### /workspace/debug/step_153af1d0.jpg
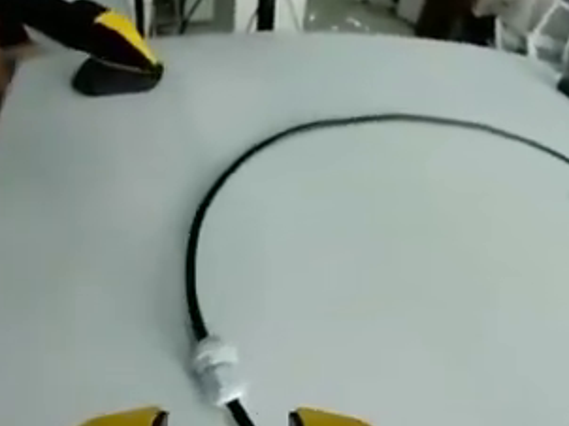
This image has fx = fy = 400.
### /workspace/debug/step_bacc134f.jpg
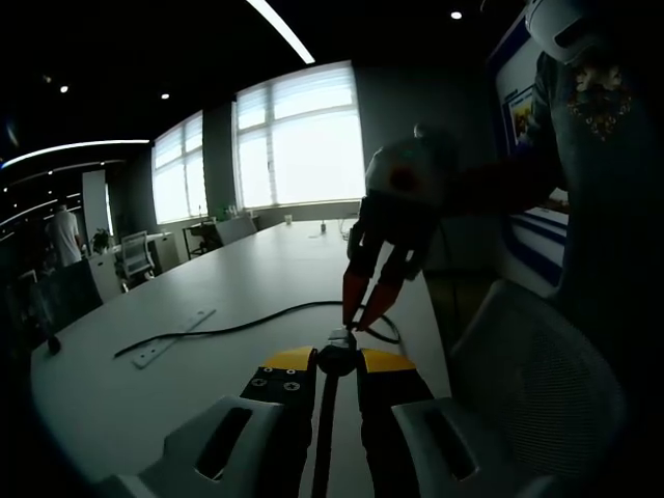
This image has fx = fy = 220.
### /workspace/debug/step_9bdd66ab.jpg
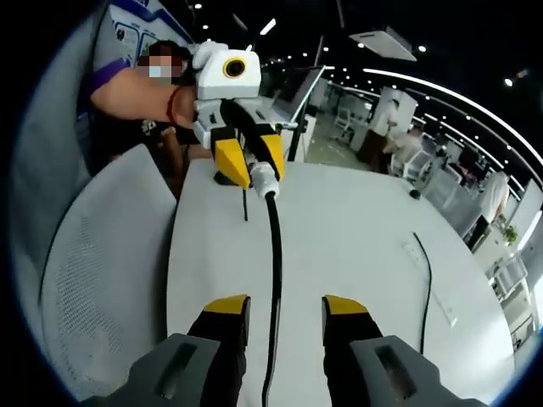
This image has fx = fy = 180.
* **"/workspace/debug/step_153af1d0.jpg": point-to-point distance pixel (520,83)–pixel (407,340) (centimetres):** 66.3
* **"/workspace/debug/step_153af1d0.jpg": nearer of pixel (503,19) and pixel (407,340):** pixel (407,340)
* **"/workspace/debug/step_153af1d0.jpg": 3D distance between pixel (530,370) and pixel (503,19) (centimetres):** 294.1
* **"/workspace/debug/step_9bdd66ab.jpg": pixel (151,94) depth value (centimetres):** 19.5
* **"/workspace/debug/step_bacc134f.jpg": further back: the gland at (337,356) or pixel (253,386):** gland at (337,356)
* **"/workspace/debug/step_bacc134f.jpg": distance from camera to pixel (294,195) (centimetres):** 272.6
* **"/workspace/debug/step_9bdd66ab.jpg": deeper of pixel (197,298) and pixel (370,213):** pixel (370,213)
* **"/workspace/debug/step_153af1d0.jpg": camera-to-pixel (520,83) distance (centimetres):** 64.9
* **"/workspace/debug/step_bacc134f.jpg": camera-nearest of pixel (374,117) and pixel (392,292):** pixel (392,292)
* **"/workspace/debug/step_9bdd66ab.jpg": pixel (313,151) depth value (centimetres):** 322.5
